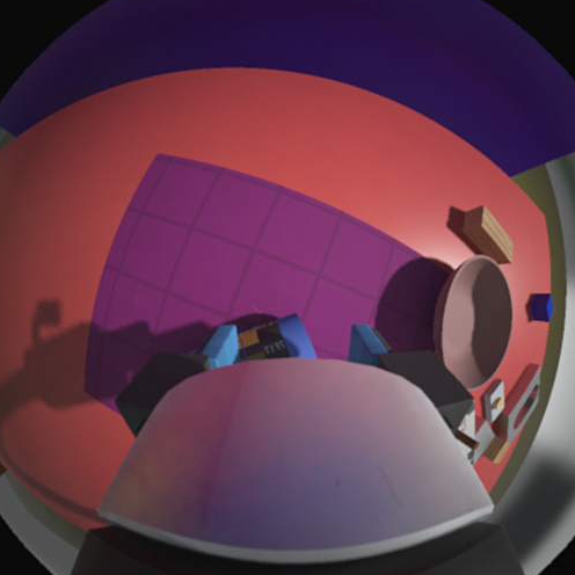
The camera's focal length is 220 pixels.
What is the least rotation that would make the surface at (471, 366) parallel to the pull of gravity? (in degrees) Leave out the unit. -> 42
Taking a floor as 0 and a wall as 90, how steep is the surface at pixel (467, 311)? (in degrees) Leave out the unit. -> 1
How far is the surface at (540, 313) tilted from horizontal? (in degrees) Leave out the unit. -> 89
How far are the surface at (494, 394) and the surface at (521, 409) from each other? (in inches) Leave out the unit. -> 7.4
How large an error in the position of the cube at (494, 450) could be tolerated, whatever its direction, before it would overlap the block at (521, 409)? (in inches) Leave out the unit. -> 0.3
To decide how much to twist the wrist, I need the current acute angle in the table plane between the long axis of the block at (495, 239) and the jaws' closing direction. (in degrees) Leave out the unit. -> 26
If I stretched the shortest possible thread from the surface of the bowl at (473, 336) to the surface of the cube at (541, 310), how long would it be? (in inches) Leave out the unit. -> 7.0
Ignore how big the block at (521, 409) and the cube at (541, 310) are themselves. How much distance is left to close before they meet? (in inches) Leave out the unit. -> 3.4
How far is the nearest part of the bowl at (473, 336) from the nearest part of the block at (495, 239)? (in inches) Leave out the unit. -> 1.5
